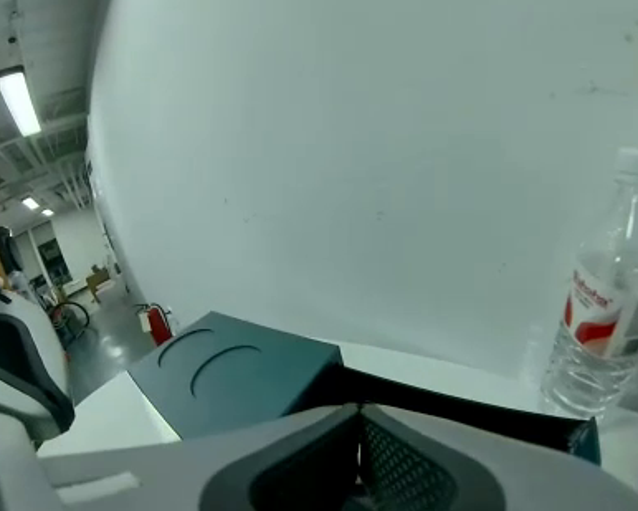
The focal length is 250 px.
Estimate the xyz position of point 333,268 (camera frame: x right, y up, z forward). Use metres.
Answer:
(0.018, -0.017, 0.327)

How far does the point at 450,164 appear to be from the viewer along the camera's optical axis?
18.5cm

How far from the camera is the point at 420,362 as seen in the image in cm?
26.4

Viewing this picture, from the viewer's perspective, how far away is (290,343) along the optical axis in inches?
10.13

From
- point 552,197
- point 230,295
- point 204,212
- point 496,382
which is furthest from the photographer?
point 230,295

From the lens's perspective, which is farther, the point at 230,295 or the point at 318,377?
the point at 230,295

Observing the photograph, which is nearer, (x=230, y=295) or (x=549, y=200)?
(x=549, y=200)

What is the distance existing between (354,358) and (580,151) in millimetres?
325

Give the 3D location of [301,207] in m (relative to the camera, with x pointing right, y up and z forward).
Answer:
(-0.023, 0.063, 0.329)

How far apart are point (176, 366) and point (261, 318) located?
264 millimetres

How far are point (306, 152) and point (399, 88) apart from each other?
0.426ft

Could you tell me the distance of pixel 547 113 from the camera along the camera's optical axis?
12.0 cm

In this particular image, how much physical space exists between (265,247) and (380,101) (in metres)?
0.284

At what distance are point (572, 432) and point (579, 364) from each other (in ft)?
0.210

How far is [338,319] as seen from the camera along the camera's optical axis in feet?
1.167

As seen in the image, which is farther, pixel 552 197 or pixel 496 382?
pixel 496 382

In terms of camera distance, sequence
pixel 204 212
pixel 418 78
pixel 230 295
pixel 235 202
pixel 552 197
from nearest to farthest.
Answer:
1. pixel 552 197
2. pixel 418 78
3. pixel 235 202
4. pixel 204 212
5. pixel 230 295

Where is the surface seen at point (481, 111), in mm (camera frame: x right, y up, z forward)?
(118, 114, 153)

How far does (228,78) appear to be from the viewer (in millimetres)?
339

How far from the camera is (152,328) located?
5.528 ft

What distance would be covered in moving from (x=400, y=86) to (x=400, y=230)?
0.133m

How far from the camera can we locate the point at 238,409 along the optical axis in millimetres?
187

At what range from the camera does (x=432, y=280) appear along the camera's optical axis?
23.3cm
